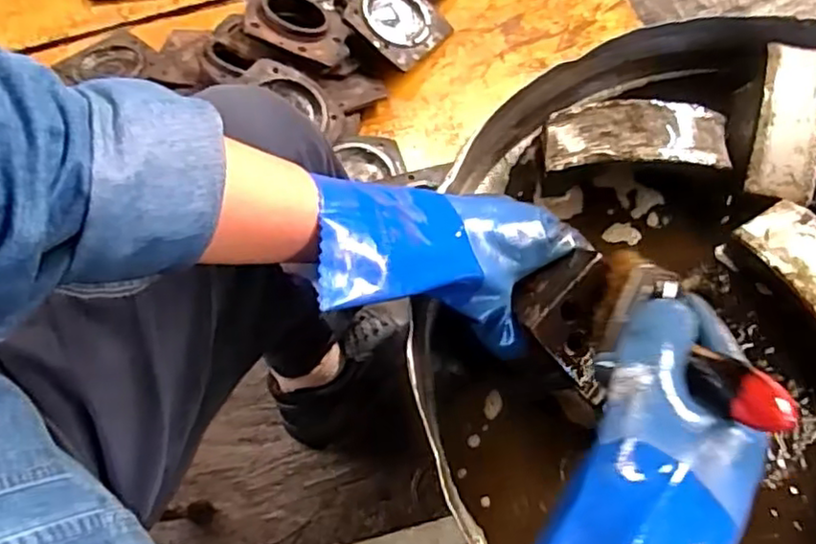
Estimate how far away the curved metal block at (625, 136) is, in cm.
57.6
